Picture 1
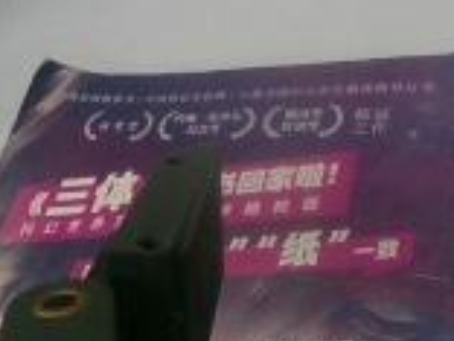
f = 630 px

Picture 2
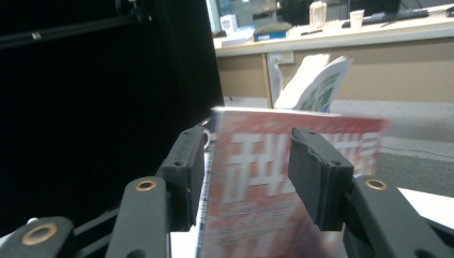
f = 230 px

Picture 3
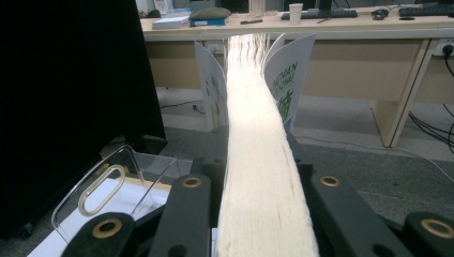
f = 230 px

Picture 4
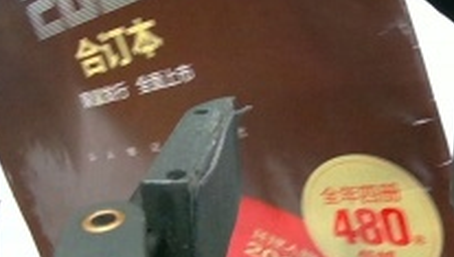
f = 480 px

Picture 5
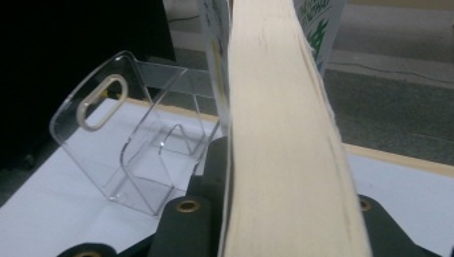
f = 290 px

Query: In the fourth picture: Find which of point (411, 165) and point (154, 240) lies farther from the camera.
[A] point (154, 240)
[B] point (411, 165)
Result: B
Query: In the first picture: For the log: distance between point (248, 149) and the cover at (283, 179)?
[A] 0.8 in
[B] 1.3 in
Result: A
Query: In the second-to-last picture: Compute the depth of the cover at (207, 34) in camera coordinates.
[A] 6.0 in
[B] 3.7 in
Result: A
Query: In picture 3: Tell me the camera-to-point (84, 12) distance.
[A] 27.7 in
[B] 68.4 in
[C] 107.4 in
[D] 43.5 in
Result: D
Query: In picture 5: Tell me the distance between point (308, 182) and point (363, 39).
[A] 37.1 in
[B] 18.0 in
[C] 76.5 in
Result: C
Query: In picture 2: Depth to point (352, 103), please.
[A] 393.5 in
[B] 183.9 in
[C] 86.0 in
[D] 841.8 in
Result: C
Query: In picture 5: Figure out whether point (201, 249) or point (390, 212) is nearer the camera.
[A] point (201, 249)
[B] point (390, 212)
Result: A
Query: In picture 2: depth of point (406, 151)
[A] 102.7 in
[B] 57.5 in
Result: B
